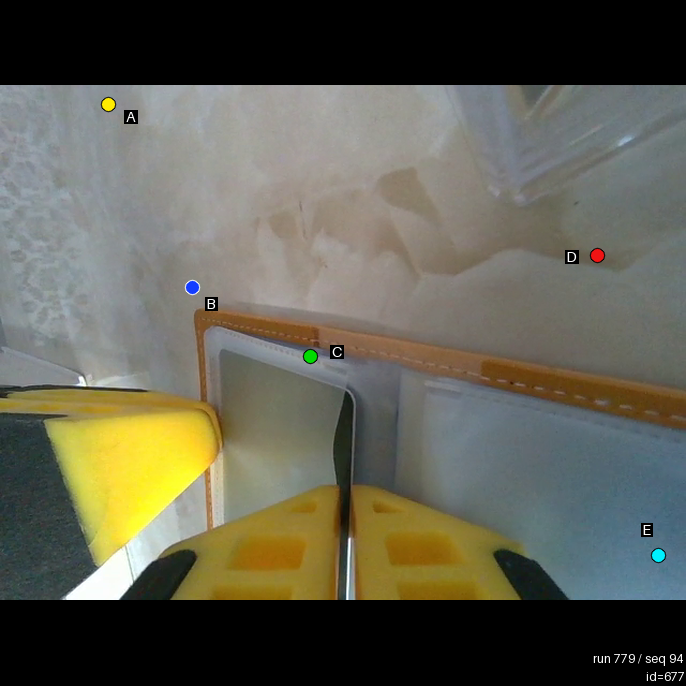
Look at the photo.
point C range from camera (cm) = 10.6
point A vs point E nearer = point E
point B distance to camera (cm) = 14.5
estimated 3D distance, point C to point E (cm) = 7.6
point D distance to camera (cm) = 6.1
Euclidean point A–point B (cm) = 8.1
